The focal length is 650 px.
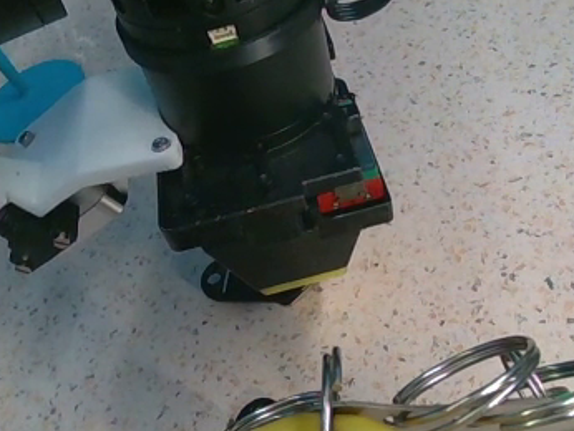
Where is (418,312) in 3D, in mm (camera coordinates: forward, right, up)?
(261, 54, -40)

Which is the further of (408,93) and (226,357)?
(408,93)

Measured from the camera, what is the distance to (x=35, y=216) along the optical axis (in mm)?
210

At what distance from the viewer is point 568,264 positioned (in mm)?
252

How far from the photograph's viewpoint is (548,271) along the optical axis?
0.830 feet

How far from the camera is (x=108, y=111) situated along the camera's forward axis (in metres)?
0.201

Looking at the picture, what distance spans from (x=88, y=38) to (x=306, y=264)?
30.3cm

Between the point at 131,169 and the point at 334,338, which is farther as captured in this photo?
the point at 334,338

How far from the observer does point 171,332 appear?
29.5cm

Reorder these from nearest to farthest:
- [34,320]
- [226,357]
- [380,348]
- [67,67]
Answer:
[380,348] < [226,357] < [34,320] < [67,67]

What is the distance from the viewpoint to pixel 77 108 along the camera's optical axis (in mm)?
206

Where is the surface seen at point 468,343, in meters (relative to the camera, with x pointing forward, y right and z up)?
(0.247, 0.070, -0.050)

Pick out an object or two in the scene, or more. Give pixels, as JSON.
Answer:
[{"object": "keyring", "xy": [329, 393]}]

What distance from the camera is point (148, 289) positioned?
1.027ft

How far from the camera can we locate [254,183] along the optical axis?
0.190 m

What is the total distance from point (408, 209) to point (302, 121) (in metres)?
0.114

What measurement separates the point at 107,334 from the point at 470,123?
20.0 cm
